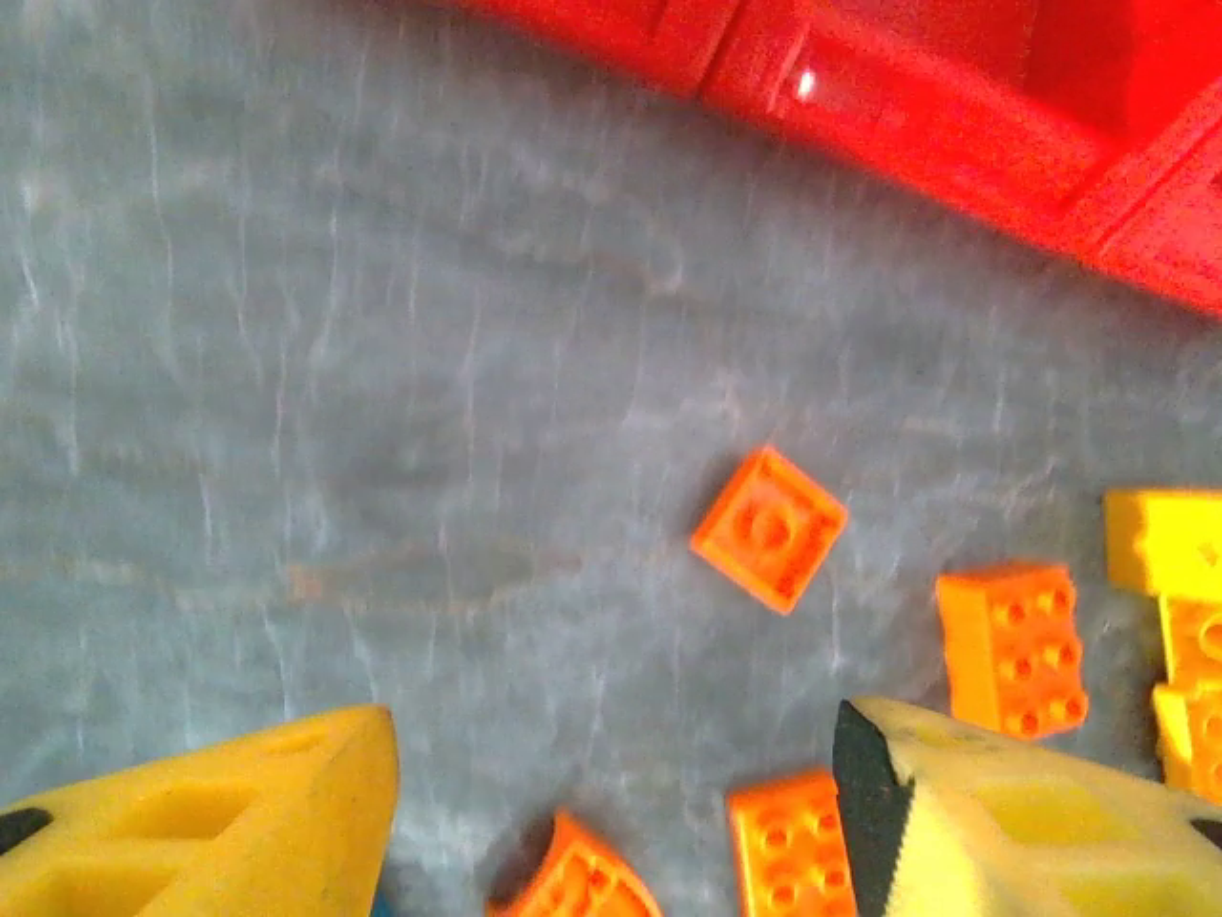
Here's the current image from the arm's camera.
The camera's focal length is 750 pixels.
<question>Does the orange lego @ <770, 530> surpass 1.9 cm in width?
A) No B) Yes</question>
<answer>B</answer>
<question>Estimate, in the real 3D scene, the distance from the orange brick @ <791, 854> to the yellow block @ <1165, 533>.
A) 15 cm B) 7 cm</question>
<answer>A</answer>
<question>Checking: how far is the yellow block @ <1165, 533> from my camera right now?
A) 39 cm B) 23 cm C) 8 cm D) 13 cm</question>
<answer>B</answer>
